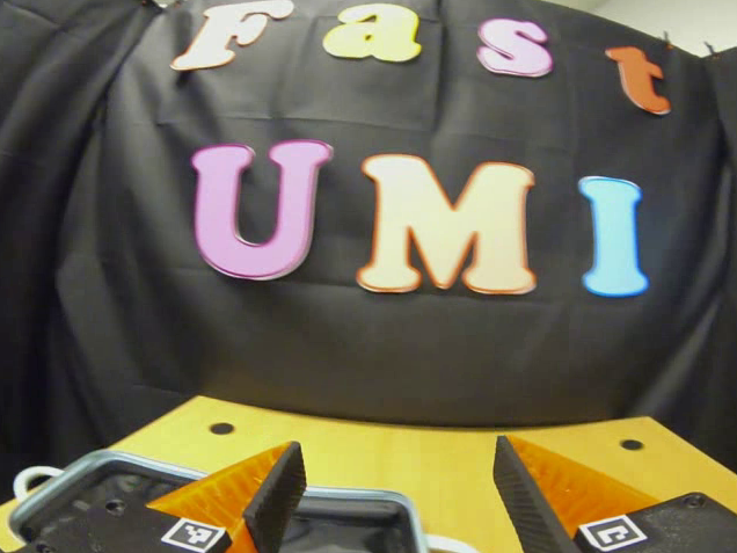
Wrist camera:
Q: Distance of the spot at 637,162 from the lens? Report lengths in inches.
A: That's 24.8 inches.
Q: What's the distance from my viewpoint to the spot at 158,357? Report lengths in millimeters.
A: 750 millimeters or so.
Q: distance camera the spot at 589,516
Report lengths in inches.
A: Its depth is about 2.6 inches.
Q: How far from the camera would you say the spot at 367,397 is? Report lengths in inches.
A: Close to 27.4 inches.
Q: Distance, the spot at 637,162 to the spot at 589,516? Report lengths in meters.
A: I'd say 0.859 meters.
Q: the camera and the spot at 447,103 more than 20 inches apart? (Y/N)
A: Y
